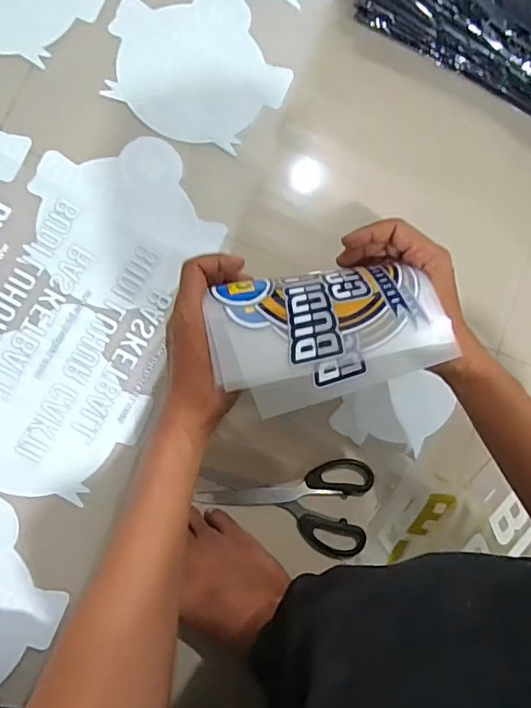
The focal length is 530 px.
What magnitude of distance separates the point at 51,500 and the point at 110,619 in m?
0.219

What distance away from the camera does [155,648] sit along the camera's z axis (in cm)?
34.7

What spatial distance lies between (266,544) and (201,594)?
0.087 meters

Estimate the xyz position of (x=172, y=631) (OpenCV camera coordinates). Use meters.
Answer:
(-0.063, 0.189, 0.364)

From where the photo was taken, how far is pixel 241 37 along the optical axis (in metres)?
0.605

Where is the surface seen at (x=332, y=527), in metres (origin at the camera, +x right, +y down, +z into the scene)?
(0.070, 0.182, 0.563)

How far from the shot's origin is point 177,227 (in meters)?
0.572

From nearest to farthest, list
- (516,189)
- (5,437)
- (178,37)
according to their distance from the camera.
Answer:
1. (5,437)
2. (178,37)
3. (516,189)

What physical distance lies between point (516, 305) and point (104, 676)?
58.0cm

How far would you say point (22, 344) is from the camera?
21.15 inches

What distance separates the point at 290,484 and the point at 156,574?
0.224 meters

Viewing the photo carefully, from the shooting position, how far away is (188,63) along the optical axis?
1.938ft

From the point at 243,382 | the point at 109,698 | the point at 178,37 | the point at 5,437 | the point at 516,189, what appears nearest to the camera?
the point at 109,698

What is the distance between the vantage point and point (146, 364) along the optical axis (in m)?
0.553

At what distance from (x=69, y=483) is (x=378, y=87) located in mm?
563

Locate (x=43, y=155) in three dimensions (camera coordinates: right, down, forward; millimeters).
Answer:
(-234, -210, 560)

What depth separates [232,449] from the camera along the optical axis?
554 millimetres

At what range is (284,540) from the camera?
55.0cm

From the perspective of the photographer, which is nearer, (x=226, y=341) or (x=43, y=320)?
(x=226, y=341)

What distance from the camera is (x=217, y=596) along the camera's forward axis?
1.606 feet

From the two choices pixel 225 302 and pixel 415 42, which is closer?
pixel 225 302

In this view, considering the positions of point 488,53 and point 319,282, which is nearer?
point 319,282

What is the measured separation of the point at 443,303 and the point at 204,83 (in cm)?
36.5
